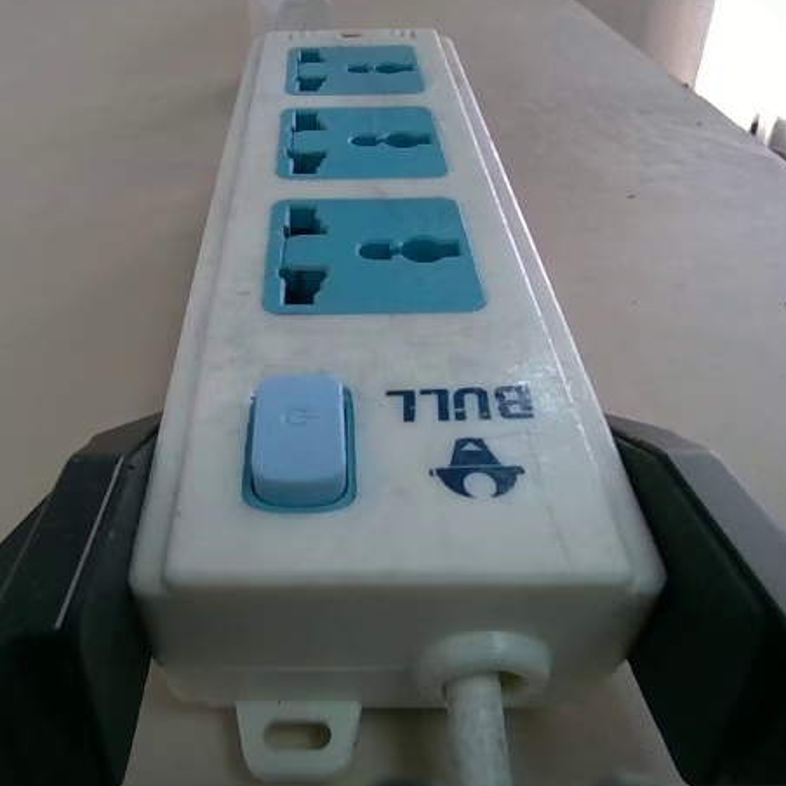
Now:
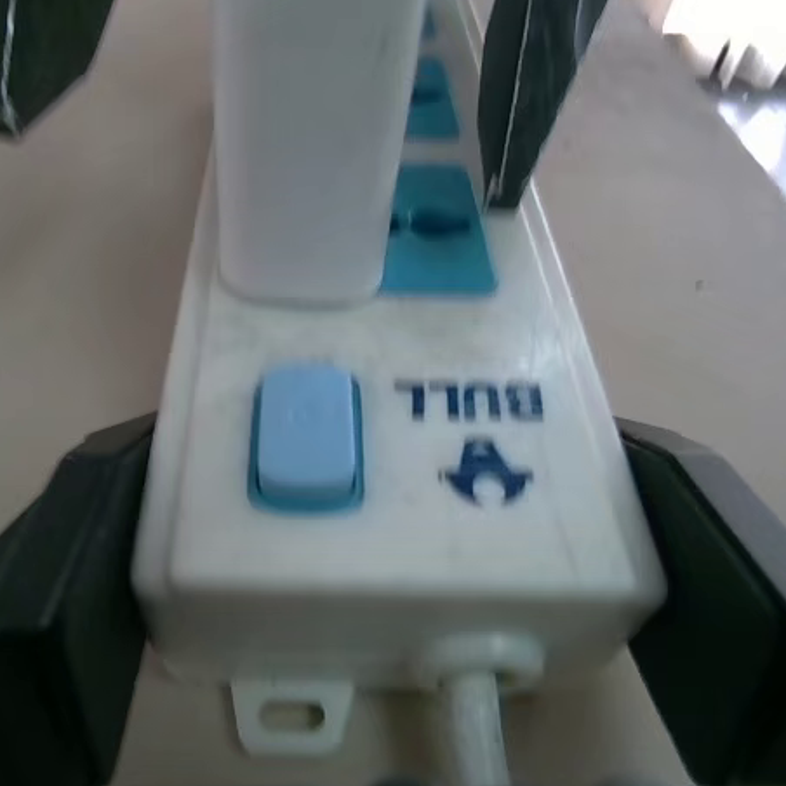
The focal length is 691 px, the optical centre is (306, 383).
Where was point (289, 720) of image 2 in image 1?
[293, 741]
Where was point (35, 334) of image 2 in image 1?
[61, 400]
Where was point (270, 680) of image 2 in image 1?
[269, 696]
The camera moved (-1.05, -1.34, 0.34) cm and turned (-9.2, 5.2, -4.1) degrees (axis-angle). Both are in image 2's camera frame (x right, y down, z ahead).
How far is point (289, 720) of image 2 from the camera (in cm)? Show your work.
Same point in image 1: (293, 741)
Lens distortion: small
With the camera's turn undone = (293, 741) rotated by (9.2, -5.2, 4.1) degrees = (213, 608)
Disparity in y = 608 - 720 = -112 px
Pixels from centre = 608 - 383 = 225 px
Depth = (focal length · move down - pixels from centre · move ahead) / disparity = (691 · (-1.34) - 225 · 0.34) / (-112) = (-925.94 - 76.5) / (-112) = -1002.44 / (-112) = 9.0 cm
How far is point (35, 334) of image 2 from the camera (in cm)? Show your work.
Same point in image 1: (61, 400)
Lens distortion: small
With the camera's turn undone = (61, 400) rotated by (9.2, -5.2, 4.1) degrees = (-12, 266)
Disparity in y = 266 - 334 = -68 px
Pixels from centre = 266 - 383 = -117 px
Depth = (focal length · move down - pixels from centre · move ahead) / disparity = (691 · (-1.34) - (-117) · 0.34) / (-68) = (-925.94 - (-39.78)) / (-68) = -886.16 / (-68) = 13.0 cm
